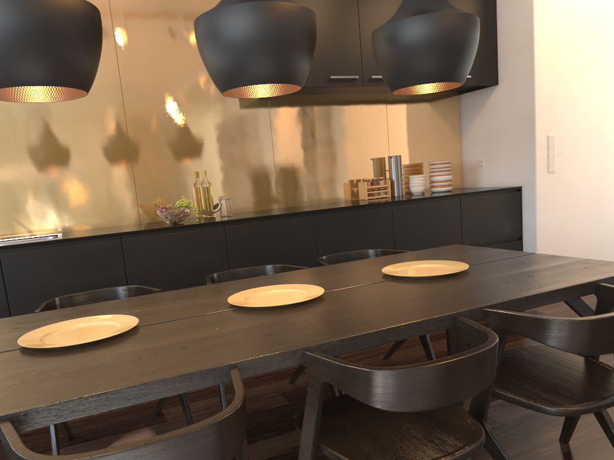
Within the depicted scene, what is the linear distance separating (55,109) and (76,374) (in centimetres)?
279

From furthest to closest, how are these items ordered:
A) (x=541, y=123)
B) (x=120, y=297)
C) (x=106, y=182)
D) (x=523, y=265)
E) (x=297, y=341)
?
(x=541, y=123), (x=106, y=182), (x=120, y=297), (x=523, y=265), (x=297, y=341)

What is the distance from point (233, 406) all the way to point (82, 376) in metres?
0.46

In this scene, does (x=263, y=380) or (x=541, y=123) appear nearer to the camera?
(x=263, y=380)

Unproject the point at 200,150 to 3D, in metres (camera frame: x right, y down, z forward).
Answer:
(-0.79, -0.58, 3.99)

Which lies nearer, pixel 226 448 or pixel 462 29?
pixel 226 448

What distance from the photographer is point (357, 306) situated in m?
1.72

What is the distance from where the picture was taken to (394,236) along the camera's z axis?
3916 millimetres

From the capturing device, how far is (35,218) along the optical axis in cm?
356

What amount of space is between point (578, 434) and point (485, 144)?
312 centimetres

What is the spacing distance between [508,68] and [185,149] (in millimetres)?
2660

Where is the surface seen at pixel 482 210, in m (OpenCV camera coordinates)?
(1.40, -0.15, 4.25)

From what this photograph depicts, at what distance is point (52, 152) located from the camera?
11.8 ft

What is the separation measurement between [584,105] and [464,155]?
3.37 ft

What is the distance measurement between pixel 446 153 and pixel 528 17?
125 centimetres

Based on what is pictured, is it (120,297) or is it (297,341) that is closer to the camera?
(297,341)

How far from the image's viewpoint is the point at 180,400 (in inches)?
93.4

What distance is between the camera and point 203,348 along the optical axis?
55.5 inches

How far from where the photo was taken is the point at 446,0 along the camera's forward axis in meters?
2.05

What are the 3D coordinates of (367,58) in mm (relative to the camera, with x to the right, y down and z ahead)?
(445, -1253, 4004)

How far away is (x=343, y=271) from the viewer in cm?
238

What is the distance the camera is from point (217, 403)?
2699mm

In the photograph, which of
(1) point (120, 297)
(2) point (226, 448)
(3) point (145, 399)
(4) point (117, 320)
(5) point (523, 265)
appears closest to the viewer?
(2) point (226, 448)
